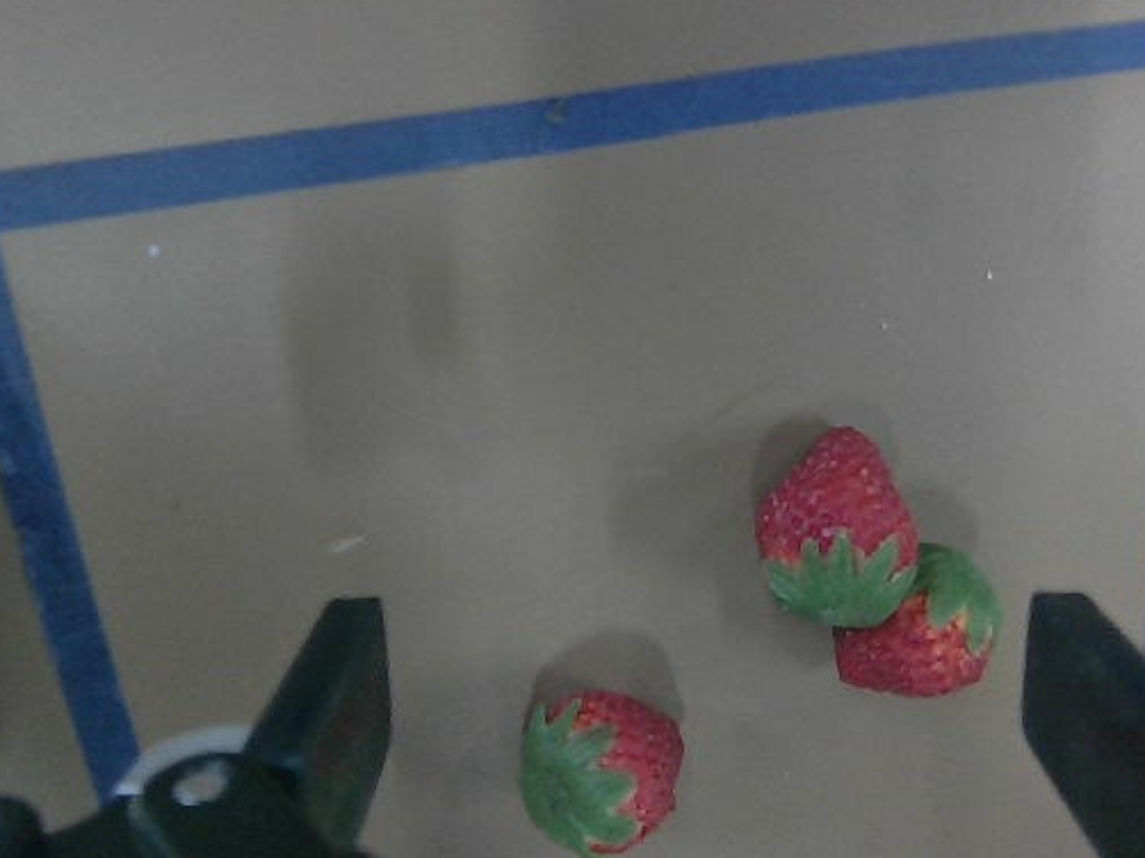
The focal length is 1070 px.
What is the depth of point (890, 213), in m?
0.214
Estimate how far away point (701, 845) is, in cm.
24.8
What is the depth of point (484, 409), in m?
0.204
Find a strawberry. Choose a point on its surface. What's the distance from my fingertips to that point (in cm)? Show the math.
Where the fingertips would meet: pixel (703, 625), depth ≈ 15.9 cm
Strawberry: pixel (601, 756), depth ≈ 20.4 cm
Ahead = object depth - fingertip depth = 20.4 - 15.9 = 4.5 cm
Right of the fingertips ≈ -1.6 cm
Down from the fingertips ≈ 3.6 cm
Straight-line distance = √(ahead² + right² + down²) = √(4.5² + (-1.6)² + 3.6²) = 6.0 cm
